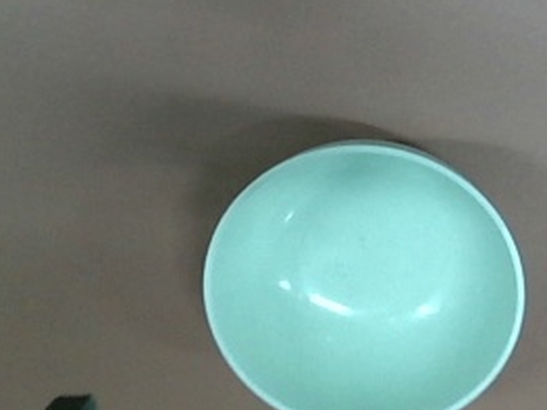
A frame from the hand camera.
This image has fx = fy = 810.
- What's the distance between the spot at pixel (159, 327) and the spot at pixel (46, 78)? Use cm. Use a full sentence.
- The vector from the spot at pixel (159, 327) to the spot at pixel (46, 78) has a length of 13.5 cm.
- Is the spot at pixel (437, 344) out past 20 cm from the camera? (yes/no)
- yes
- Where along the depth axis is the spot at pixel (46, 78), counting from the camera? Use cm. Use a full sentence.
- In camera coordinates, the spot at pixel (46, 78) has a depth of 38.5 cm.
- How far back from the lens is the spot at pixel (59, 383)? Use cm. Use a full sentence.
- In this image, the depth of the spot at pixel (59, 383) is roughly 44.9 cm.
- is the camera less than 21 cm away from the spot at pixel (159, 327)
(yes/no)
- no
- how much behind the spot at pixel (433, 400) is the spot at pixel (134, 319)
Use cm. Use a full sentence.
- The depth gap between the spot at pixel (433, 400) and the farther spot at pixel (134, 319) is 6.4 cm.
